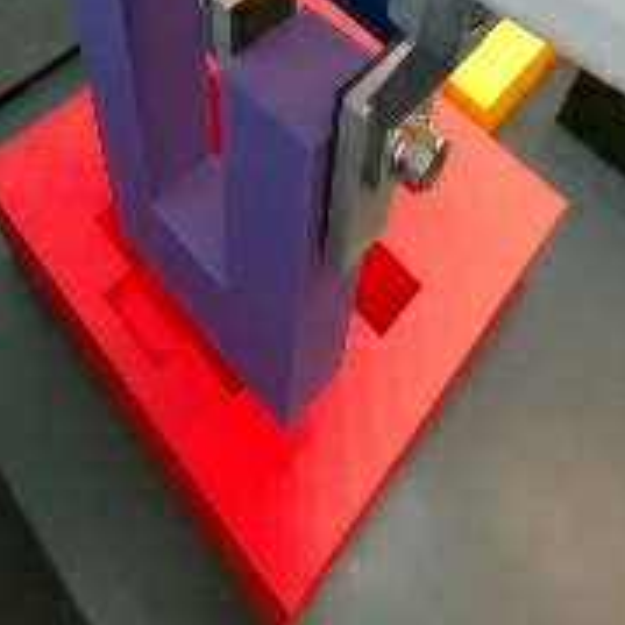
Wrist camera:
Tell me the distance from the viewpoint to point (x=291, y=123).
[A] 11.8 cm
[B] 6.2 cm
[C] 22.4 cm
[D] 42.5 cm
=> A
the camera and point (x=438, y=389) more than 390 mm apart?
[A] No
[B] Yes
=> A
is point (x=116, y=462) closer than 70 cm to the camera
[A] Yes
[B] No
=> A
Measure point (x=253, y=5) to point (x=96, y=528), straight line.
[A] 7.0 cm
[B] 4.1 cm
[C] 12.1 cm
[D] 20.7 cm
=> D
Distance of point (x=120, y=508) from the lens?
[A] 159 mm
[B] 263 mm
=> B
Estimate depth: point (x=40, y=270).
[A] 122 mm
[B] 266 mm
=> B
